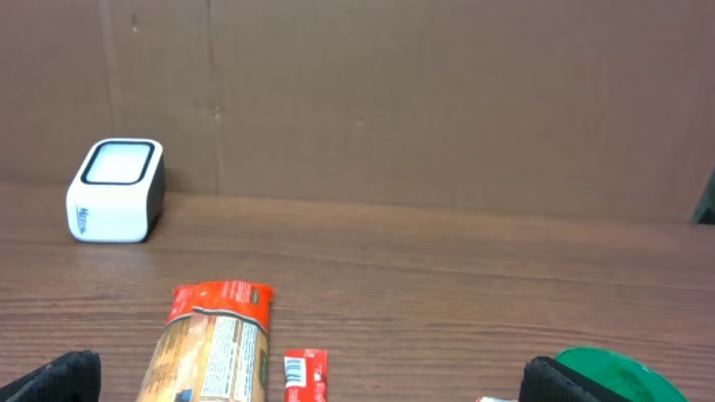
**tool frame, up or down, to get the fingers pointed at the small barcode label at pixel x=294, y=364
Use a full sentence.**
To aim directly at the small barcode label at pixel x=294, y=364, the end effector must shift, in its own frame, down.

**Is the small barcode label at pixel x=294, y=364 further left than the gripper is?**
yes

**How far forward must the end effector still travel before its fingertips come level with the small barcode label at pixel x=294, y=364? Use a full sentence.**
The approach-axis offset between the TCP and the small barcode label at pixel x=294, y=364 is 188 mm.

